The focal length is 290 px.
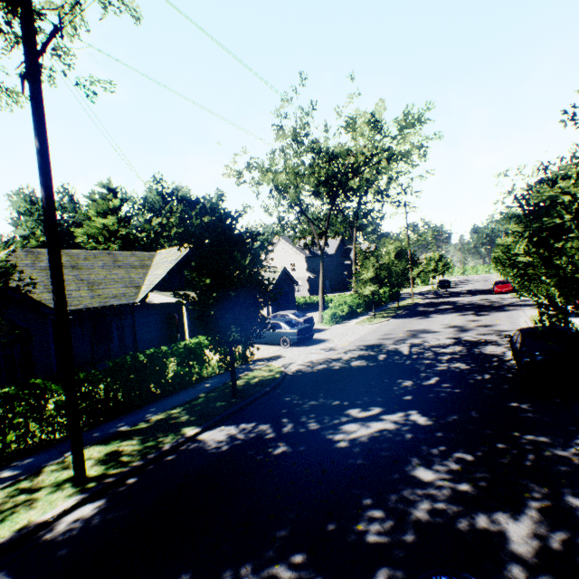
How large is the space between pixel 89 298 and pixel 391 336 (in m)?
19.0

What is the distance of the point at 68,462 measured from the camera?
6.98m

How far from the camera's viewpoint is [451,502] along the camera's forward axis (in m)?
4.88

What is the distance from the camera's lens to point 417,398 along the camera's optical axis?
8.94 m

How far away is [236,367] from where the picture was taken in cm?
1377

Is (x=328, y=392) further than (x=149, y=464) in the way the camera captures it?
Yes

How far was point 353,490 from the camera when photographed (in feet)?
17.6

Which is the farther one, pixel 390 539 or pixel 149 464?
pixel 149 464

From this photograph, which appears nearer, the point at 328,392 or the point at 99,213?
the point at 328,392

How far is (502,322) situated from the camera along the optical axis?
62.3 feet

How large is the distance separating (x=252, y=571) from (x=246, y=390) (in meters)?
6.75

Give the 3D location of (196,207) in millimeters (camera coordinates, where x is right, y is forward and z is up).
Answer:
(-24884, 77688, 21971)

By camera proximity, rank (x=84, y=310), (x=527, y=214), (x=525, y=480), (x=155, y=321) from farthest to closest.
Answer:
(x=155, y=321) > (x=84, y=310) > (x=527, y=214) > (x=525, y=480)

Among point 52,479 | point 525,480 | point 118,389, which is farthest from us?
point 118,389

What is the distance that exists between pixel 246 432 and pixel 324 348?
8833 millimetres

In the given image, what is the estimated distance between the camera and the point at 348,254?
61125 mm

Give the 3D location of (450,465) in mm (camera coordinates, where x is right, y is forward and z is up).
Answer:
(3231, 5793, -3521)

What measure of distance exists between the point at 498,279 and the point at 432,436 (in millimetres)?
74193

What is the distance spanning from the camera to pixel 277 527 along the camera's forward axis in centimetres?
470

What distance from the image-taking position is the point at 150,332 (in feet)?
69.0

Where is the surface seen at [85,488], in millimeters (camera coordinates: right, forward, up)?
(-4220, 5988, -4108)

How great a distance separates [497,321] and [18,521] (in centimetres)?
2366

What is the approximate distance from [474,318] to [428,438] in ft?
57.5
